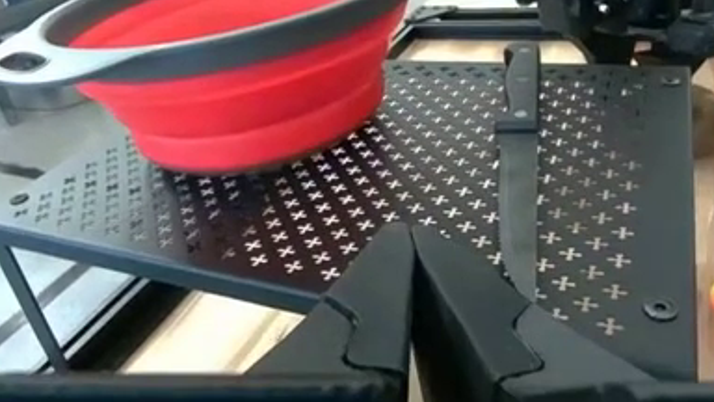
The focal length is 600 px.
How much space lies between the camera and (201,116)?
9.94 inches

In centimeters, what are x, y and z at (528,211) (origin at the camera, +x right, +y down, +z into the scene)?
(6.7, 0.4, 23.5)

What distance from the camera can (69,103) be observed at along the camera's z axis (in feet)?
10.759

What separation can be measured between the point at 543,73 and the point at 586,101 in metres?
0.044

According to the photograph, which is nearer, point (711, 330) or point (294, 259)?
point (294, 259)

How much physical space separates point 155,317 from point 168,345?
0.116 ft

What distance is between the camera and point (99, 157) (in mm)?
340

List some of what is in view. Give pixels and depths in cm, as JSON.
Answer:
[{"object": "black rack", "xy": [370, 181], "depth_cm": 27.6}]

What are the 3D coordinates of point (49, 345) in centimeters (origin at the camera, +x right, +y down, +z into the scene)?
(-17.8, 8.3, 35.1)

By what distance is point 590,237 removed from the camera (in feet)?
0.723

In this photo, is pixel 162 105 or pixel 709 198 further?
pixel 709 198

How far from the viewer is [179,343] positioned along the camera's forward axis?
0.413m

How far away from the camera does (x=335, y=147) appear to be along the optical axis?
0.308 m

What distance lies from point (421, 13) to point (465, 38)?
103 millimetres

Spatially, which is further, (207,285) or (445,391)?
(207,285)

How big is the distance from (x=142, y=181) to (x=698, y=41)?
0.380 m

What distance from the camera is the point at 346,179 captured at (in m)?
0.280

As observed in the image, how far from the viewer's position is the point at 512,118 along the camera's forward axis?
28.9 centimetres
